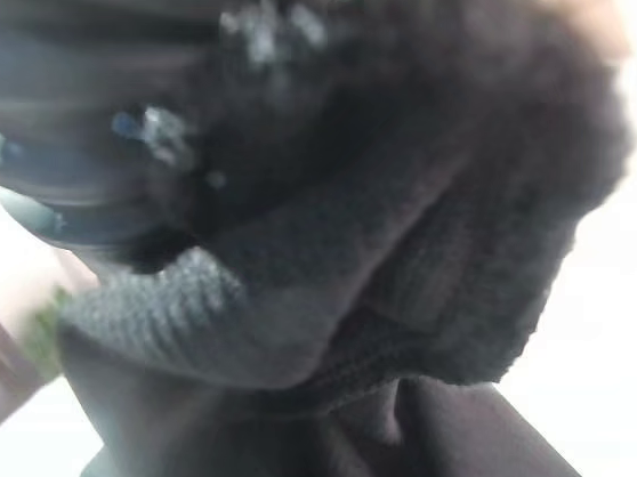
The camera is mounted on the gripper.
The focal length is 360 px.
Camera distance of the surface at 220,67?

64 millimetres.

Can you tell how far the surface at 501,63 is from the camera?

70 millimetres.

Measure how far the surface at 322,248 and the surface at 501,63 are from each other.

49 millimetres.

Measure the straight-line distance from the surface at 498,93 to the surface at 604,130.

25 millimetres.

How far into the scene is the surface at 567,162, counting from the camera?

70 millimetres.

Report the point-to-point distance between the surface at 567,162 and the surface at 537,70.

18 millimetres.

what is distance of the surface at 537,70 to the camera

68 millimetres.

